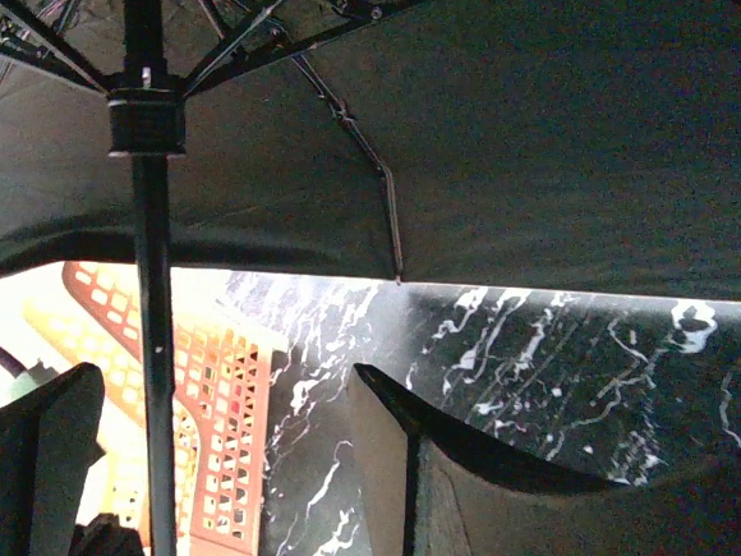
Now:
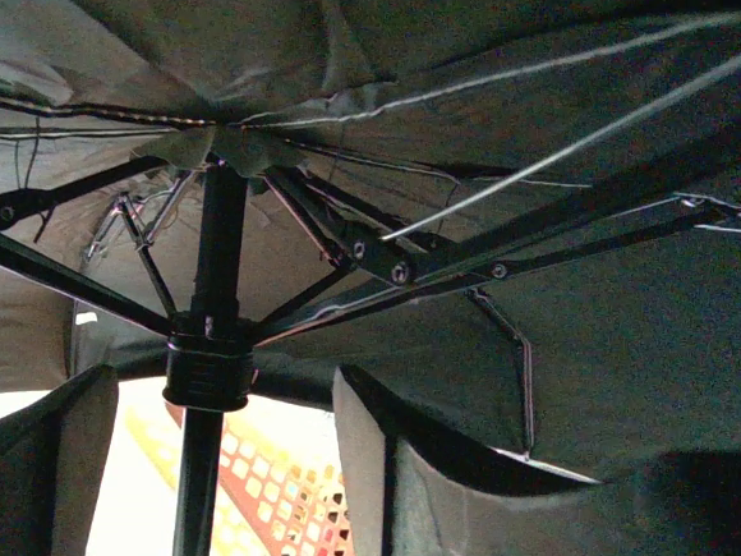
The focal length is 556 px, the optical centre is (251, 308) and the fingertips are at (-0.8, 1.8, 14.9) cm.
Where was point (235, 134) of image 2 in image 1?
out of view
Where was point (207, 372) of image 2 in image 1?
[151, 120]
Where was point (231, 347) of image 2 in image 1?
[169, 95]
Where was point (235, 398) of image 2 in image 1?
[176, 143]
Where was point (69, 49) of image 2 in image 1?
out of view
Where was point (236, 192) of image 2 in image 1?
out of view
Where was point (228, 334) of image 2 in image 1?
[163, 85]
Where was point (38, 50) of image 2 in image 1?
out of view
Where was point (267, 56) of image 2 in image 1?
out of view
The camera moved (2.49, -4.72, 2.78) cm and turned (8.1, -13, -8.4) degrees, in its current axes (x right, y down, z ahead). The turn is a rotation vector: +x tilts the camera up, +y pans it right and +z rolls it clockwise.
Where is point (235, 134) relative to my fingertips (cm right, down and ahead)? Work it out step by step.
In image 1: out of view, so can't triangulate
Depth ≈ 16.9 cm
Right of the camera = (x − centre x) × depth / focal length = (235 − 251) × 16.9 / 556 = -0.5 cm
Down from the camera = (y − centre y) × depth / focal length = (134 − 308) × 16.9 / 556 = -5.3 cm
From the fingertips = (right, down, depth) − fingertips = (-0.5, -5.3, 16.9) − (-0.8, 1.8, 14.9) = (0.3, -7.1, 2.0) cm
Is that point where the fingertips would close? no
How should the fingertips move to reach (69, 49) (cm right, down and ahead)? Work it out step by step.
In image 1: out of view, so can't triangulate
Depth ≈ 14.0 cm
Right of the camera = (x − centre x) × depth / focal length = (69 − 251) × 14.0 / 556 = -4.6 cm
Down from the camera = (y − centre y) × depth / focal length = (49 − 308) × 14.0 / 556 = -6.5 cm
From the fingertips = (right, down, depth) − fingertips = (-4.6, -6.5, 14.0) − (-0.8, 1.8, 14.9) = (-3.8, -8.3, -0.9) cm
Is that point where the fingertips would close? no
